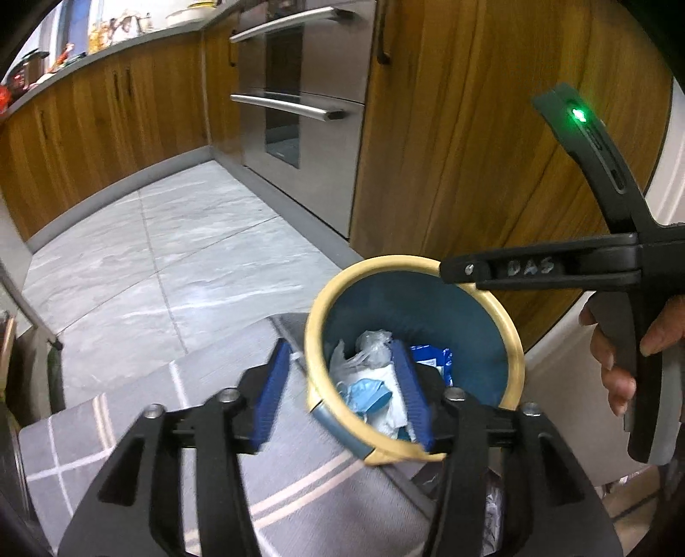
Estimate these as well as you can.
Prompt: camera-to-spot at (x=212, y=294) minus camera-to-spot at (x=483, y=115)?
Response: That's about 36.0cm.

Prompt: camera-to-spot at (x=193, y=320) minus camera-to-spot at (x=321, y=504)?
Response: That's about 38.3cm.

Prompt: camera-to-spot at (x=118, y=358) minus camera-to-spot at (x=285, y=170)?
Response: That's about -23.7cm.

